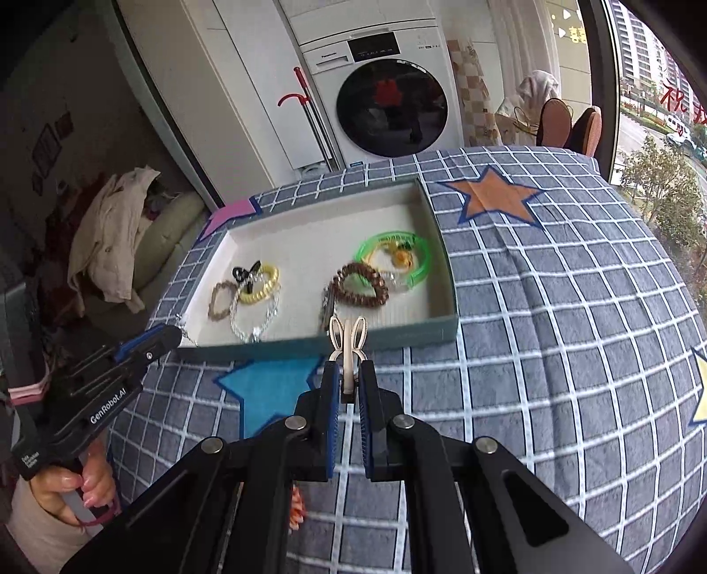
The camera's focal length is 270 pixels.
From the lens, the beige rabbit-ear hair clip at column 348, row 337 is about 0.135 m away.
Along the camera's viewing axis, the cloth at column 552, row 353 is 0.165 m out.
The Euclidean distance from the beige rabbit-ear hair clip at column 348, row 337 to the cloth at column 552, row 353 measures 0.164 m.
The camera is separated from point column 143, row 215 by 0.938 m.
